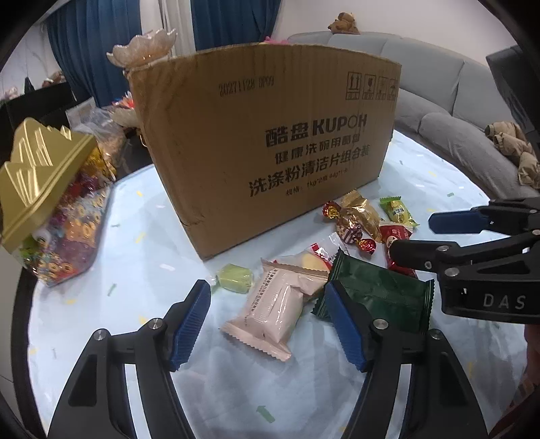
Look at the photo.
Prompt: Could you estimate how far the pink snack packet at (270, 306) is from the camera? Roughly is fine.
Response: 0.12 m

Prompt: Measure how far the pink snack packet at (270, 306) and the cardboard box at (263, 142) are from each other. Roughly is fine.
Response: 0.10 m

Prompt: Give an estimate of the distance between the surface at (353, 170) and the surface at (159, 321). Roughly is fine.
Response: 0.20 m

Prompt: Report the depth value at the surface at (353, 170). Roughly is fine.
Response: 0.19 m

Prompt: Camera-to-cardboard box at (263, 142) range? Roughly is fine.
Response: 0.12 m

